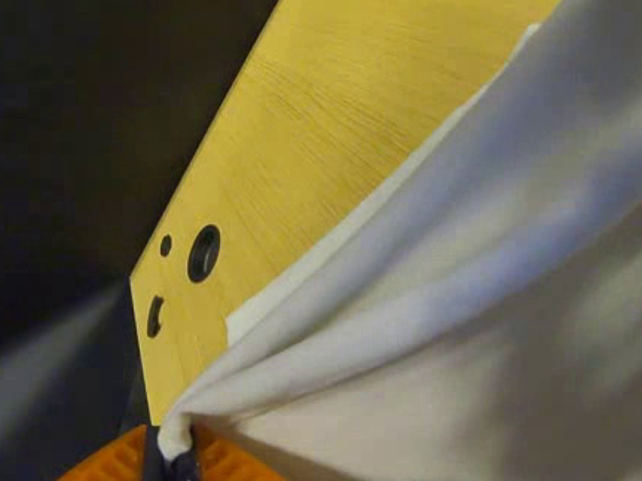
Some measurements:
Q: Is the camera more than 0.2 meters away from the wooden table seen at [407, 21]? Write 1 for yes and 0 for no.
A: 1
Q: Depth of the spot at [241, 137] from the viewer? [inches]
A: Approximately 17.0 inches
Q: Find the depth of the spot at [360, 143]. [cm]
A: Approximately 29.8 centimeters
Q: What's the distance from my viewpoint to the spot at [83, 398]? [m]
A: Approximately 0.526 meters
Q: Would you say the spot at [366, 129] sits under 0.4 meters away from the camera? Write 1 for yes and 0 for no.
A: 1
